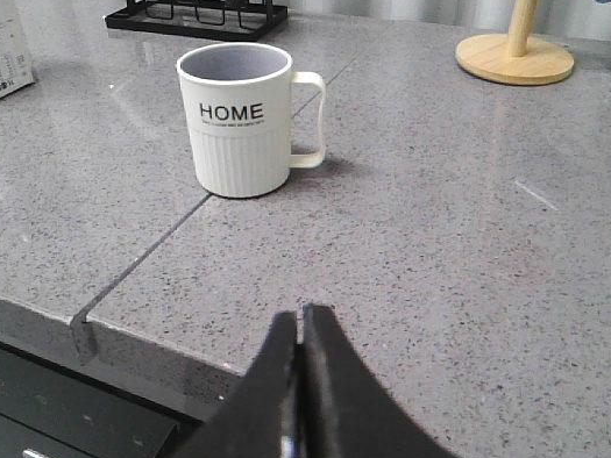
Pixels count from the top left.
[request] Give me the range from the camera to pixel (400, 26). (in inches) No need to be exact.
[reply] 30 inches
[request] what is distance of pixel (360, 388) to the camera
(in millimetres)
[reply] 84 millimetres
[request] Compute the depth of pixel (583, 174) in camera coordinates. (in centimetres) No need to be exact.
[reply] 46 centimetres
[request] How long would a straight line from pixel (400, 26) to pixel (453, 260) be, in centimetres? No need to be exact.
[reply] 50 centimetres
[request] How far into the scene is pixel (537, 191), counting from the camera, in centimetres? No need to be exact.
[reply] 44 centimetres
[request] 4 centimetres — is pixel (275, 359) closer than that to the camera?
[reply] no
